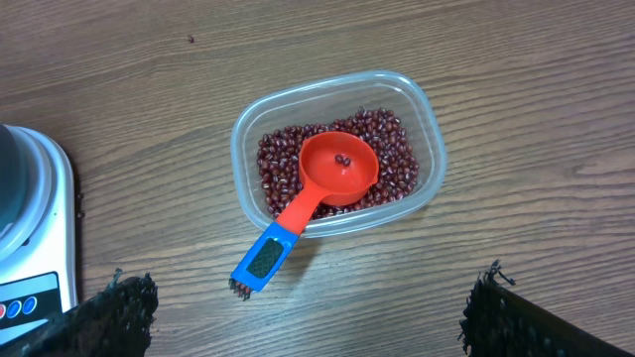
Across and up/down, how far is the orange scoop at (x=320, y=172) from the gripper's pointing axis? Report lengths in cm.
0.4 centimetres right / 4.1 centimetres down.
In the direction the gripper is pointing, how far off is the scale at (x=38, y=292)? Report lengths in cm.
14.4 centimetres.
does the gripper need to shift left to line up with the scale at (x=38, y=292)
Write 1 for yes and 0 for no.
1
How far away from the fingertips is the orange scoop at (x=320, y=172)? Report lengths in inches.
7.4 inches.
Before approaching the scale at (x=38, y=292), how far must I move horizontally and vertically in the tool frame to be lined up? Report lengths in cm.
25.0 centimetres left / 14.2 centimetres down.
